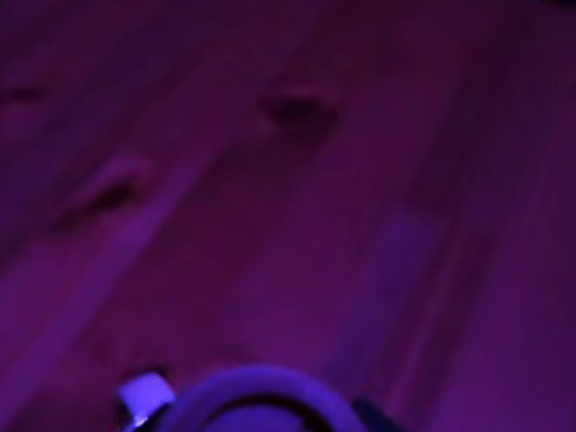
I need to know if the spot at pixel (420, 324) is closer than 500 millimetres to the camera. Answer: Yes.
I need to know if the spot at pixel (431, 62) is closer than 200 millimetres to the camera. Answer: No.
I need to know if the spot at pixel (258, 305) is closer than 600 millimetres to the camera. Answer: Yes.
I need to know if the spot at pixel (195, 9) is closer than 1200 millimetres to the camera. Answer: Yes.
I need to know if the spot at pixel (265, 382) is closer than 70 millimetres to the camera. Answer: No.
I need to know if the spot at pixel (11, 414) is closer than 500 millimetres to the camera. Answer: Yes.
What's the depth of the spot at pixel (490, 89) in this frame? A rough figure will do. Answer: Around 440 millimetres.
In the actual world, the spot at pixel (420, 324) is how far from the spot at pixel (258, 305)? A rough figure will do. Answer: It's about 66 millimetres.
